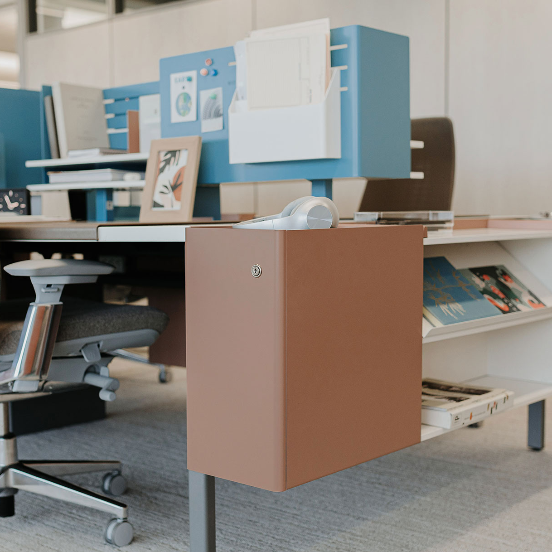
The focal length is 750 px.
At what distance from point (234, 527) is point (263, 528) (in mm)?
71

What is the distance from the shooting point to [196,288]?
1.42m

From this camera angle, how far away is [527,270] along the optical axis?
2307mm

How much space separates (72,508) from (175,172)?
0.97m

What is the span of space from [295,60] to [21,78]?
5085 mm

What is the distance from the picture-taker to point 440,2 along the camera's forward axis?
161 inches

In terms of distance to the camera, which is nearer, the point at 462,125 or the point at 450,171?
the point at 450,171

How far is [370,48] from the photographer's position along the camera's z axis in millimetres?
1948

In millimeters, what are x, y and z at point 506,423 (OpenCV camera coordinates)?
(866, 556, 2829)

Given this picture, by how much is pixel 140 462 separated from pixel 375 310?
119cm

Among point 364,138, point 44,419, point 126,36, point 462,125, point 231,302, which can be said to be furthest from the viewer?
point 126,36

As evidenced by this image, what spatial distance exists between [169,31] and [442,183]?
10.1 feet

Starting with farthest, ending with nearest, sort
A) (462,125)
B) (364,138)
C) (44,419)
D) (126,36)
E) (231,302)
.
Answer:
(126,36), (462,125), (44,419), (364,138), (231,302)

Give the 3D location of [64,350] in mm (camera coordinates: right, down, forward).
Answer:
(-464, 163, 1631)

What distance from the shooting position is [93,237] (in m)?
1.50

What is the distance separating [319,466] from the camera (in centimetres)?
138

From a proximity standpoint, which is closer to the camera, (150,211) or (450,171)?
(150,211)

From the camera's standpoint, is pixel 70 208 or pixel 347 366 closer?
pixel 347 366

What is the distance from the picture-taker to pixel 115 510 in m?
1.69

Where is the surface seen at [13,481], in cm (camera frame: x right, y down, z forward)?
(-62, 49, 175)

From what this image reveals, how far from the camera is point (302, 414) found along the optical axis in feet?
4.37

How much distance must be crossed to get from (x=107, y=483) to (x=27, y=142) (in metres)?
1.81

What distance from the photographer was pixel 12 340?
158 centimetres
